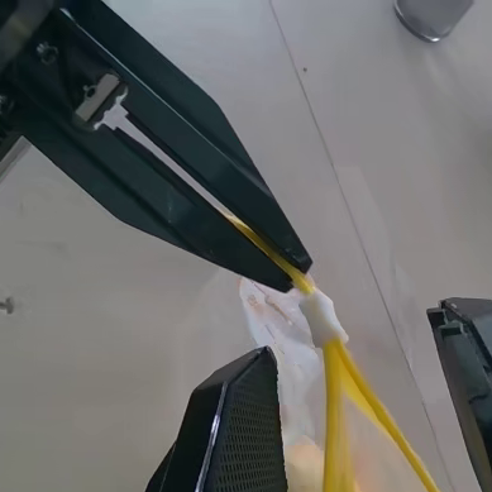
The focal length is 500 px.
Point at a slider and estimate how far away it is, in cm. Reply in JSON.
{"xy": [321, 315], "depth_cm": 12.3}
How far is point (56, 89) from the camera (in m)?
0.109
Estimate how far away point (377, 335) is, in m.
0.311
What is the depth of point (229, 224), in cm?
11.7
